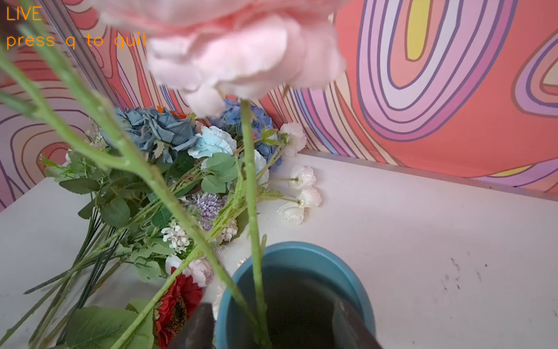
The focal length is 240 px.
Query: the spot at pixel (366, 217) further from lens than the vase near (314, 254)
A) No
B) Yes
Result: B
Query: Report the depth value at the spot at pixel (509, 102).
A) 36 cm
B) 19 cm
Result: A
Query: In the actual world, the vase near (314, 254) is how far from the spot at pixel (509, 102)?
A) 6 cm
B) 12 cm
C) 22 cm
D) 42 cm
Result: D
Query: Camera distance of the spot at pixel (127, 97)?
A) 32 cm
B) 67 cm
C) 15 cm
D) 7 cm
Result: B
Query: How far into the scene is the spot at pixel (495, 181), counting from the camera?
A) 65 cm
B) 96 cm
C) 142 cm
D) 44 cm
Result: D
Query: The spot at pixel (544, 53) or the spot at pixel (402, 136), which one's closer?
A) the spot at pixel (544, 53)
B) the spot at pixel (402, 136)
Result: A
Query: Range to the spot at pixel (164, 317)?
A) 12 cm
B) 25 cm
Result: B
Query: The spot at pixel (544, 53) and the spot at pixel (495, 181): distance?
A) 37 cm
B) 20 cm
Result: B
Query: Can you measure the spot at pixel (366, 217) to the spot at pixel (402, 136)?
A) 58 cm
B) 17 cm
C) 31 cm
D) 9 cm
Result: B
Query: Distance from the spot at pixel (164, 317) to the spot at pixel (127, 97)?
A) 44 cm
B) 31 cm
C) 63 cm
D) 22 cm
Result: C
